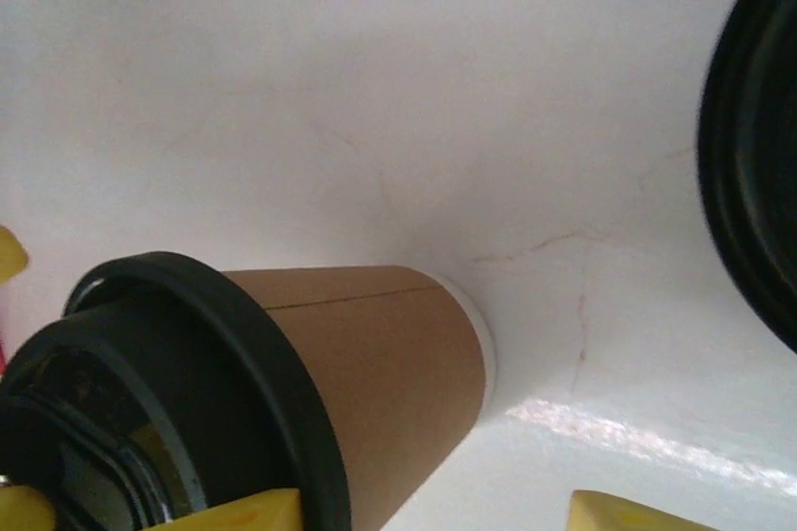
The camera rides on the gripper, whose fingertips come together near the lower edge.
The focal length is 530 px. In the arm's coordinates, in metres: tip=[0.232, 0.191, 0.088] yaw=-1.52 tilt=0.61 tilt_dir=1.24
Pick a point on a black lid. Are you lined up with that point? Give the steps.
Black lid: at (784, 102)
Spot straight below the gripper: (581, 384)
Gap right in the image: about 0.042 m
Gap up in the image: about 0.069 m
Image right, in the arm's axes = (cos(yaw), sin(yaw)) = (cos(-1.52), sin(-1.52)) = (0.051, -0.999)
Image up, in the arm's axes = (-sin(yaw), cos(yaw)) = (0.999, 0.051)
Move = gap right * image right + gap up * image up = 0.042 * (0.051, -0.999) + 0.069 * (0.999, 0.051) = (0.071, -0.038) m
New position = tip + move = (0.232, 0.191) + (0.071, -0.038) = (0.303, 0.153) m
Length of the move = sqrt(0.071^2 + (-0.038)^2) = 0.081 m
Lined up (within 0.02 m)? 0.081 >= 0.02, so no
